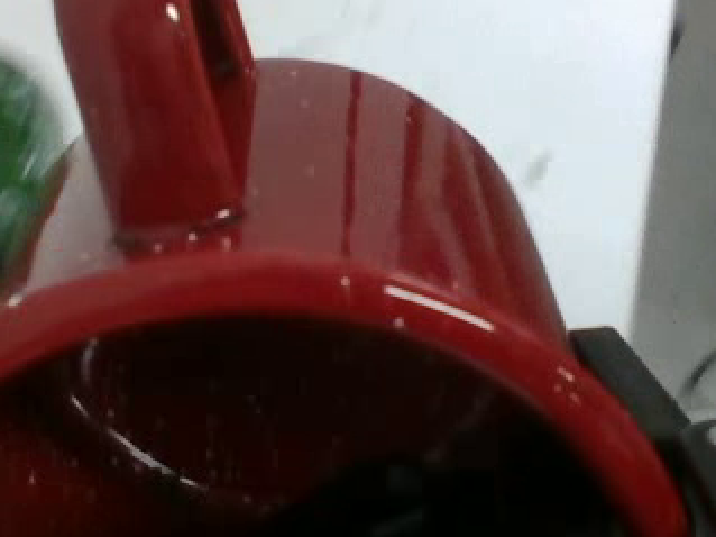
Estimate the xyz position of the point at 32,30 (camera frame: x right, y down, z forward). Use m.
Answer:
(-0.121, -0.089, 0.506)

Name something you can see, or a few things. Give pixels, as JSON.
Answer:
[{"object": "red mug", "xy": [281, 454]}]

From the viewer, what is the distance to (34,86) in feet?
1.247

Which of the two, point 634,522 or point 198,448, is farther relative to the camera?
point 198,448

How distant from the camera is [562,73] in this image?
0.541 m

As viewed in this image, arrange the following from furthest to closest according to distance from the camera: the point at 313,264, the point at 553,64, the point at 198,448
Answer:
the point at 553,64 → the point at 198,448 → the point at 313,264

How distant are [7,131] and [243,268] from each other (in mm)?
245

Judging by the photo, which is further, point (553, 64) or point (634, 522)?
point (553, 64)

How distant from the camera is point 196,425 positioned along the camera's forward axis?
0.213 metres

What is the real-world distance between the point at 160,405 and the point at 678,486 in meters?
0.091

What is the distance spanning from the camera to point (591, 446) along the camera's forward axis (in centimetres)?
13.5

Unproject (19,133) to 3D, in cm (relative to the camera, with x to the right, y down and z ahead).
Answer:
(-8.9, -3.6, 35.8)

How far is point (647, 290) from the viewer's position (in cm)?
116.4

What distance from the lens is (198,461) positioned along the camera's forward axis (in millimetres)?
215

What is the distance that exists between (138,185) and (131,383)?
0.081 m

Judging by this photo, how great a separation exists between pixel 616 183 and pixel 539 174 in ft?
0.100

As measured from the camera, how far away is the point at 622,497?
136mm

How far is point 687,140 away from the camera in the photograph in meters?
1.243
